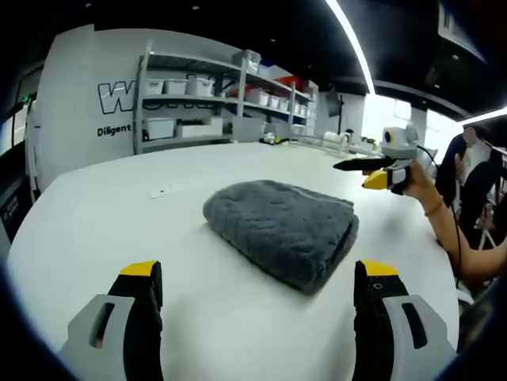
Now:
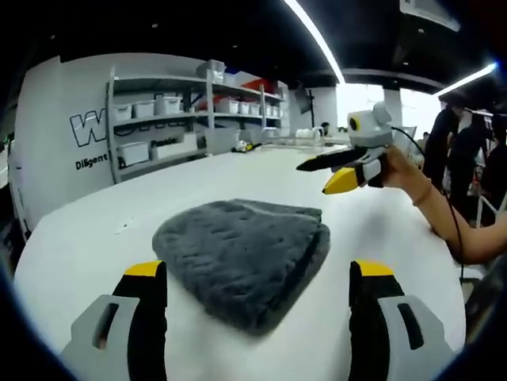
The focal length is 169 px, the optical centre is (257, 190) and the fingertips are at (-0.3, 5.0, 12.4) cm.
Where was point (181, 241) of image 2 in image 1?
[241, 207]
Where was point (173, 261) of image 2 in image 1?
[234, 223]
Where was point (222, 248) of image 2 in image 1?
[283, 216]
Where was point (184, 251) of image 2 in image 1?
[246, 216]
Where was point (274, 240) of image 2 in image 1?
[324, 216]
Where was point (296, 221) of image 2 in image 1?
[339, 206]
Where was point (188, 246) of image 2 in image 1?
[250, 212]
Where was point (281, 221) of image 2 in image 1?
[325, 204]
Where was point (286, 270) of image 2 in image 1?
[337, 238]
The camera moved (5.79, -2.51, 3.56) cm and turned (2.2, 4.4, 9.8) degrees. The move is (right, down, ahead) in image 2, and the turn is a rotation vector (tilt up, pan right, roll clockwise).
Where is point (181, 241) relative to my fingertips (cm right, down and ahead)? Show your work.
In image 1: (241, 207)
Lens distortion: too large to triangulate
Depth ≈ 17.9 cm
Right of the camera ≈ -9.0 cm
Down from the camera ≈ 6.1 cm
From the fingertips = (right, down, depth) - fingertips = (-9.0, 6.1, 17.9) - (-0.3, 5.0, 12.4) = (-8.7, 1.1, 5.5) cm
Between the fingers? no
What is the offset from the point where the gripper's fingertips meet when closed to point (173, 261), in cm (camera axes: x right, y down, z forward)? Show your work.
In image 1: (234, 223)
Lens distortion: too large to triangulate
Depth ≈ 15.7 cm
Right of the camera ≈ -9.1 cm
Down from the camera ≈ 7.8 cm
From the fingertips = (right, down, depth) - fingertips = (-9.1, 7.8, 15.7) - (-0.3, 5.0, 12.4) = (-8.8, 2.8, 3.3) cm
Between the fingers? no
